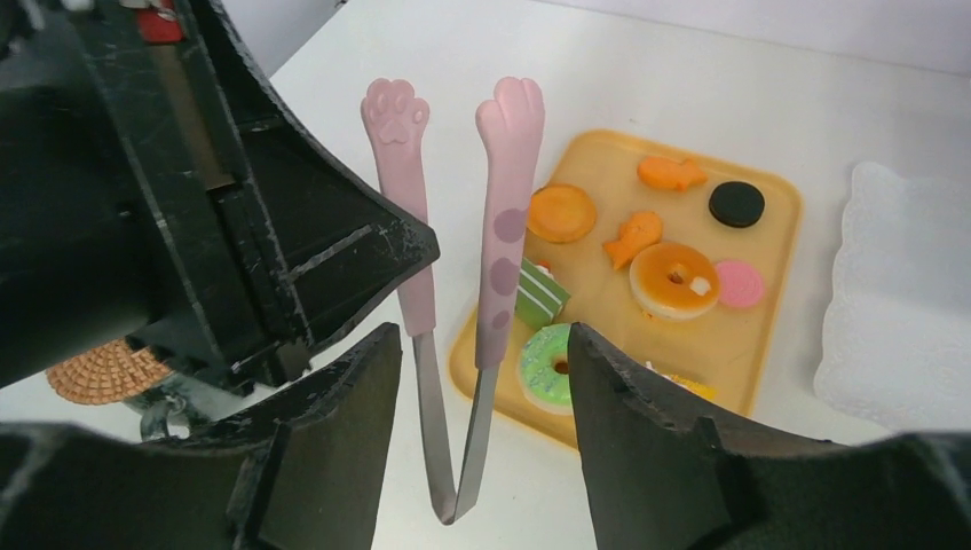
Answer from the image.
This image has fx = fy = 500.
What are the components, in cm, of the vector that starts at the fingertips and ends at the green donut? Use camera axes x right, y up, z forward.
(4.2, -4.0, 21.6)
